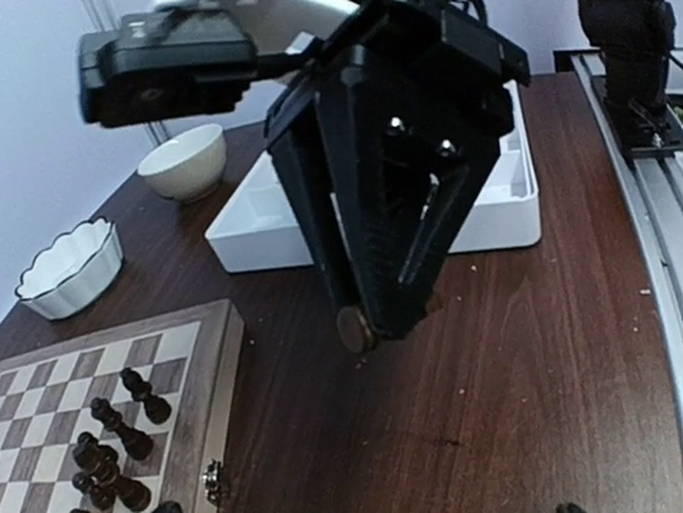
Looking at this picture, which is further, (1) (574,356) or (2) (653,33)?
(2) (653,33)

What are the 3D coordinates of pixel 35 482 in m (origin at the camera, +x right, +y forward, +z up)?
(-0.213, 0.263, -0.150)

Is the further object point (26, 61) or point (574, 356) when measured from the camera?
point (26, 61)

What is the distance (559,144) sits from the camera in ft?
1.395

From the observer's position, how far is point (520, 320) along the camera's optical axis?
0.923 ft

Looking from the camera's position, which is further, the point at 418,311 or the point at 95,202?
the point at 95,202

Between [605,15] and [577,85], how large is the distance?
0.176 meters

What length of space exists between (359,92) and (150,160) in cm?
51.0

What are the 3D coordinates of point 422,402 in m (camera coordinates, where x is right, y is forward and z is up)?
(0.045, 0.260, -0.082)

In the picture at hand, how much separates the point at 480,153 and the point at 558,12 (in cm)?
56.8

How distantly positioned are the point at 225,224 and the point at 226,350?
0.145 m

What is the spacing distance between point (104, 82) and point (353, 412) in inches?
8.54

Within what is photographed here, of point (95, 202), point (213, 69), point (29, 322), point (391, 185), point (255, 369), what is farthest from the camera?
point (95, 202)

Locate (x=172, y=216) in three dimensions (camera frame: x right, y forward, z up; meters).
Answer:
(-0.207, 0.569, 0.050)

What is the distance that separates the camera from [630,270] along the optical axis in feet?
0.920

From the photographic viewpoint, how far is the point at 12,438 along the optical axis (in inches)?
12.01

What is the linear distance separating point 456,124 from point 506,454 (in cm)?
16.1

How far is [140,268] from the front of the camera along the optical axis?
19.50 inches

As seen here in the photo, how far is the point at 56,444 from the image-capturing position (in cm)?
28.6

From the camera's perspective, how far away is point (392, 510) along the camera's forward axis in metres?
0.214

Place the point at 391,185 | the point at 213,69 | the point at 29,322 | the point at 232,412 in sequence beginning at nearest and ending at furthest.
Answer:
the point at 213,69 → the point at 391,185 → the point at 232,412 → the point at 29,322

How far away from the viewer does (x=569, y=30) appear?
583 millimetres

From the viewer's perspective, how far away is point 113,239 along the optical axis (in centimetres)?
48.9
